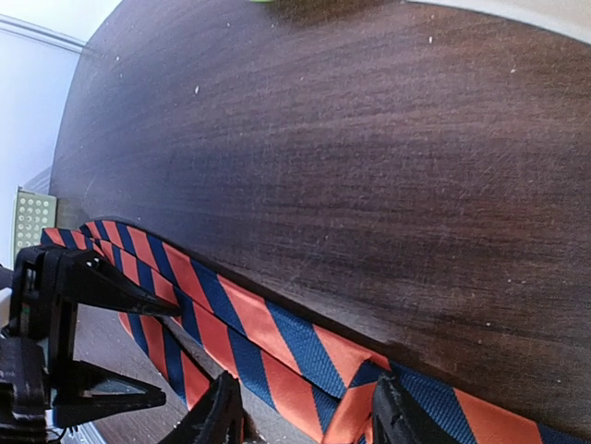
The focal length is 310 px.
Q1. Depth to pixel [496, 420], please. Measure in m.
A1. roughly 0.079 meters

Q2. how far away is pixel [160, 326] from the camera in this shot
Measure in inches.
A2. roughly 7.9 inches

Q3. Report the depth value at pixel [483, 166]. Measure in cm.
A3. roughly 9.8 centimeters

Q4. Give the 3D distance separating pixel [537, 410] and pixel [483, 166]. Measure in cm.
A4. roughly 9.2 centimeters

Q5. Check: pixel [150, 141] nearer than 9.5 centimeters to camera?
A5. nope

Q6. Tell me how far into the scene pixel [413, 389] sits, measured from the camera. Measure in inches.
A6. roughly 3.9 inches

